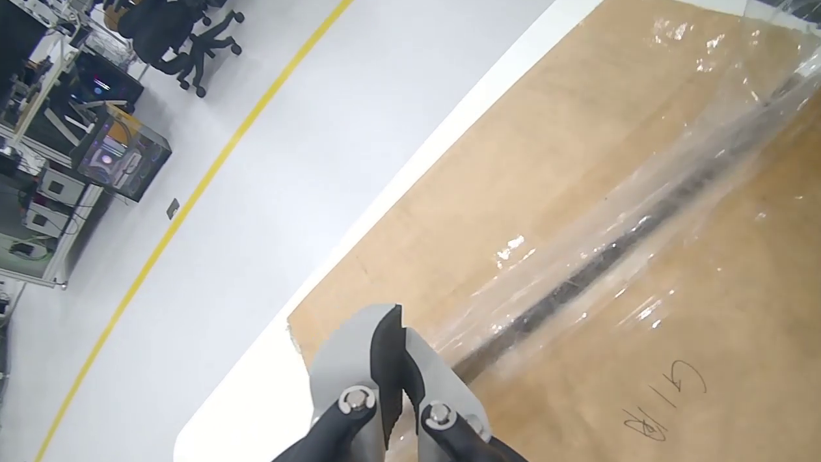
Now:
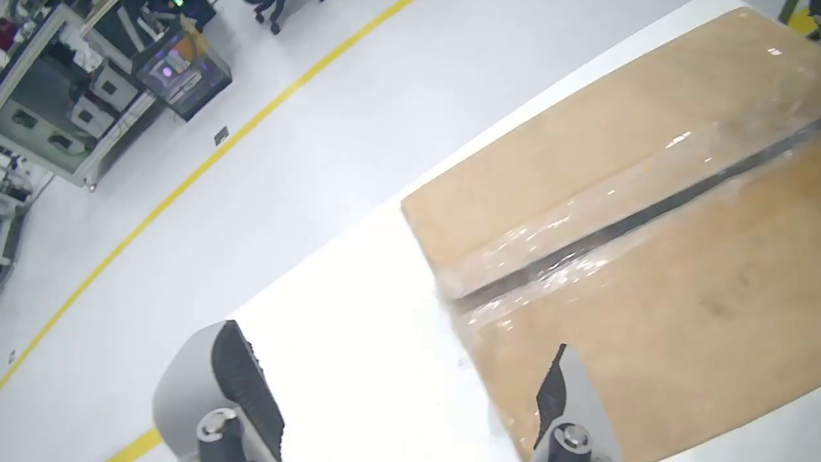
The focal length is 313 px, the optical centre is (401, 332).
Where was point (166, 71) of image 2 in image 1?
[106, 159]
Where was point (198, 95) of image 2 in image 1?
[142, 174]
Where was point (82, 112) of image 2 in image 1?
[36, 216]
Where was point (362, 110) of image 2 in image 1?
[300, 153]
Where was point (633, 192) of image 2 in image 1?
[521, 281]
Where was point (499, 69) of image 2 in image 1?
[422, 81]
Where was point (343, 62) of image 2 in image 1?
[271, 110]
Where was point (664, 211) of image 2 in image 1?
[560, 303]
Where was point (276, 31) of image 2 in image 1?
[202, 94]
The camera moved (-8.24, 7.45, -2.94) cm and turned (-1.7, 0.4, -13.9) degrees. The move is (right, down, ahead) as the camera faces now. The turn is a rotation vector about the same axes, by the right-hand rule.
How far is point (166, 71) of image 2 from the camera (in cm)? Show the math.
Match in image 1: (106, 159)
Lens distortion: too large to triangulate
Depth ≈ 186.2 cm
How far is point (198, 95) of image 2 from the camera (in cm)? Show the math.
Match in image 1: (142, 174)
Lens distortion: too large to triangulate
Depth ≈ 202.7 cm
